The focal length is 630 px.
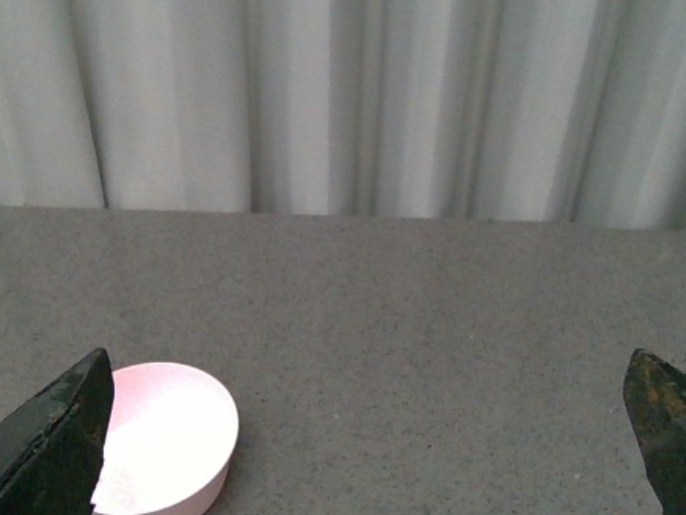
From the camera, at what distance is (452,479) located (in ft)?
1.437

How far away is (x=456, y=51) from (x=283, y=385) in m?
0.388

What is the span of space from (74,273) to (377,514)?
0.389 meters

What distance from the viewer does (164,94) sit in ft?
2.140

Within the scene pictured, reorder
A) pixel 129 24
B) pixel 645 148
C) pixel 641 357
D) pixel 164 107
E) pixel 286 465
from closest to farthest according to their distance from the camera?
pixel 641 357 → pixel 286 465 → pixel 129 24 → pixel 164 107 → pixel 645 148

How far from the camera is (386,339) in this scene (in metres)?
0.557

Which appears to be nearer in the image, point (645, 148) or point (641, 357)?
point (641, 357)

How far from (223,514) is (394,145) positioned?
45.6 centimetres

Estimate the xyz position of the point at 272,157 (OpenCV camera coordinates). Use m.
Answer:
(-0.084, -0.118, 0.729)

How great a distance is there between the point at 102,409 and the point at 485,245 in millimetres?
637

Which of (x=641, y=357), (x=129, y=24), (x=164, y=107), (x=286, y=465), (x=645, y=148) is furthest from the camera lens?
(x=645, y=148)

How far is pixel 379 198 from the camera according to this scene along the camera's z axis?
770mm

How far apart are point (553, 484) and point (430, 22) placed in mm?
445

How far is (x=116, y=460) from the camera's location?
0.433 meters

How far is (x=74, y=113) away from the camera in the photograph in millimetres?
663

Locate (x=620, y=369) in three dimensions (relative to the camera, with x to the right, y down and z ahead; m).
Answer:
(0.231, 0.093, 0.539)

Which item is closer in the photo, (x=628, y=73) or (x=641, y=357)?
(x=641, y=357)

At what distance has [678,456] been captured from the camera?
0.091 m

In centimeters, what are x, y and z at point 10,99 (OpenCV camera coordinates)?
(-35.6, -16.9, 63.9)

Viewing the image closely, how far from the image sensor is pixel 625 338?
573 mm

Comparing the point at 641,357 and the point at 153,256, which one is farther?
the point at 153,256

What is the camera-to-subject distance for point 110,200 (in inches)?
29.36

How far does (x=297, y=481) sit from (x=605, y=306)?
0.351 metres
